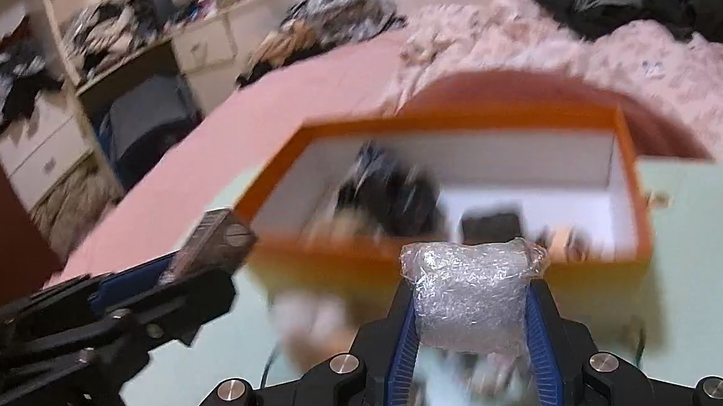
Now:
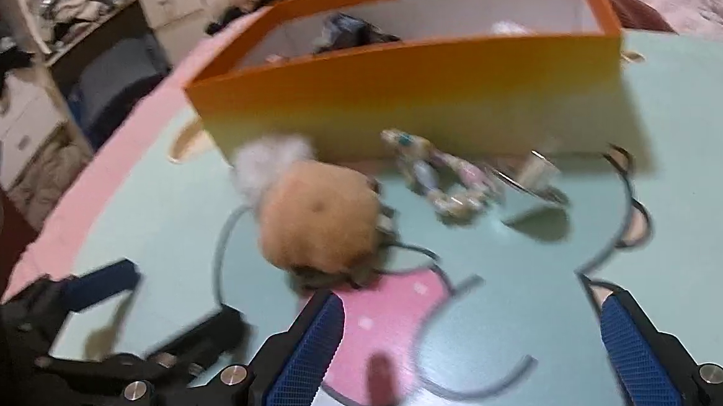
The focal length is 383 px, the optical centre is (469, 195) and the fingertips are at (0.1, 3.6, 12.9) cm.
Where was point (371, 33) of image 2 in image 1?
[404, 179]
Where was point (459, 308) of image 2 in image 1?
out of view
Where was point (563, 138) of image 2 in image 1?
[585, 319]
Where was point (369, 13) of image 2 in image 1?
[401, 147]
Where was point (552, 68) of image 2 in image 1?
[583, 277]
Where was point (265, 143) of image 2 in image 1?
[304, 297]
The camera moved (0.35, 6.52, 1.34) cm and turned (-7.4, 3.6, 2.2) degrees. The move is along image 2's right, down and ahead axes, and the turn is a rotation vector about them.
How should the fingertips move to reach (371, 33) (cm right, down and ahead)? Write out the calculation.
In image 1: (404, 179)
Lens distortion: too large to triangulate
Depth ≈ 22.4 cm
Right of the camera ≈ -6.3 cm
Down from the camera ≈ -10.4 cm
Offset = (right, down, depth) − fingertips = (-6.3, -10.4, 22.4) − (0.1, 3.6, 12.9) = (-6.4, -14.0, 9.5) cm
Between the fingers? no
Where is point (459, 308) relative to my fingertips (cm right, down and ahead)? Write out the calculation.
In image 1: out of view, so can't triangulate
Depth ≈ 13.9 cm
Right of the camera ≈ -0.4 cm
Down from the camera ≈ 4.3 cm
Offset = (right, down, depth) − fingertips = (-0.4, 4.3, 13.9) − (0.1, 3.6, 12.9) = (-0.5, 0.7, 1.0) cm
Between the fingers? maybe
